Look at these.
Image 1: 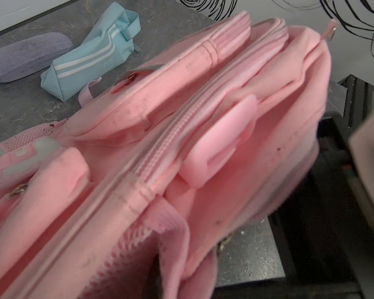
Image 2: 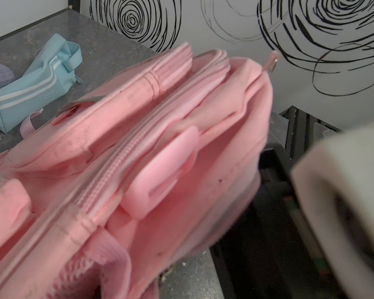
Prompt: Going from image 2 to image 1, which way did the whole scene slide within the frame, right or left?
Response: right

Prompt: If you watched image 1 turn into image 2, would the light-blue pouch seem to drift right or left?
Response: left

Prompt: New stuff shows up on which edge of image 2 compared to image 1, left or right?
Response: right

